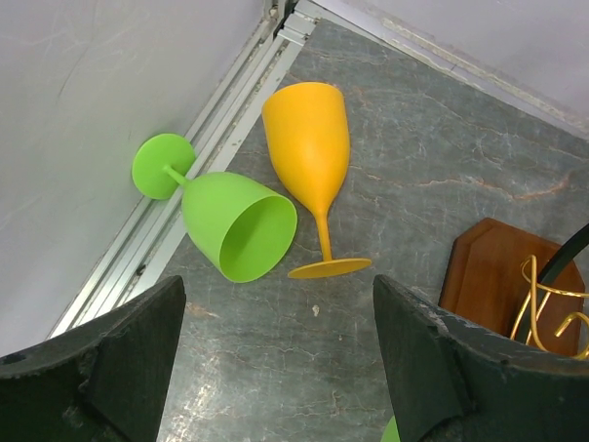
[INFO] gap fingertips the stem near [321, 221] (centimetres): 20.6
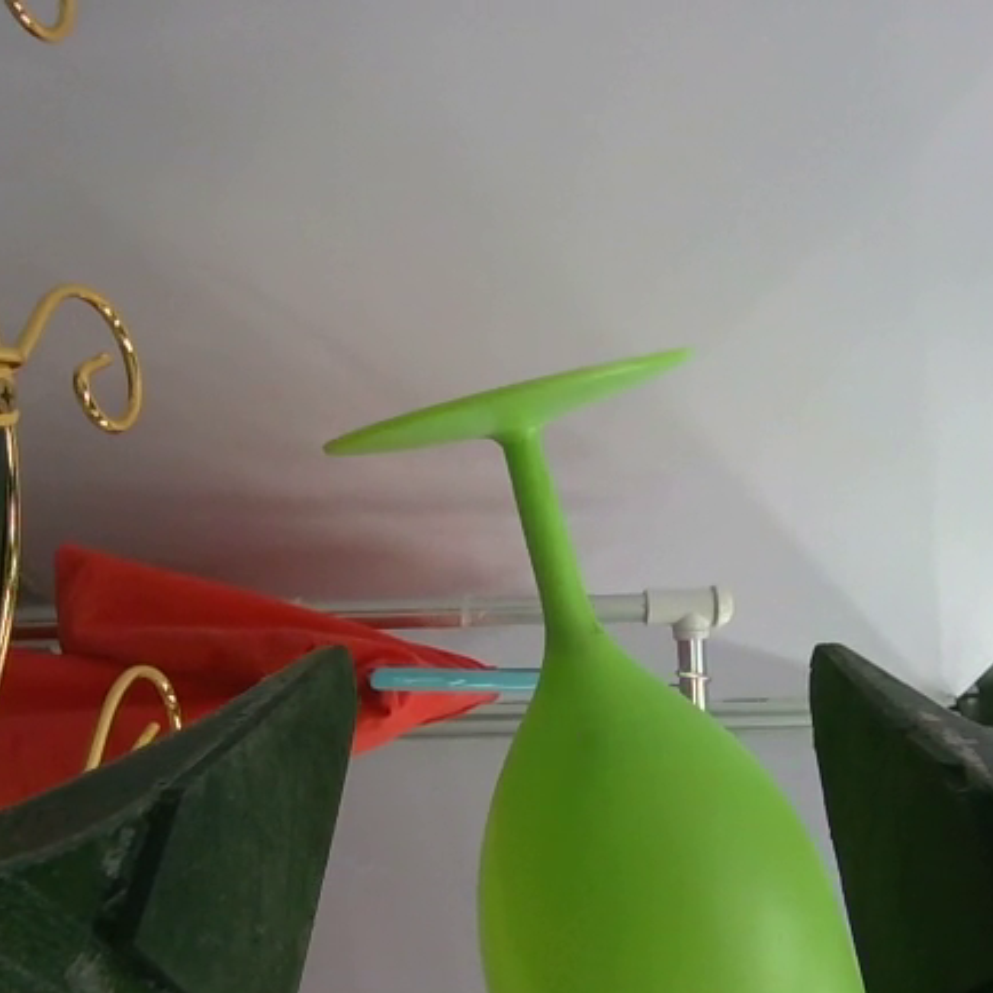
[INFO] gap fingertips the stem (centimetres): 3.2
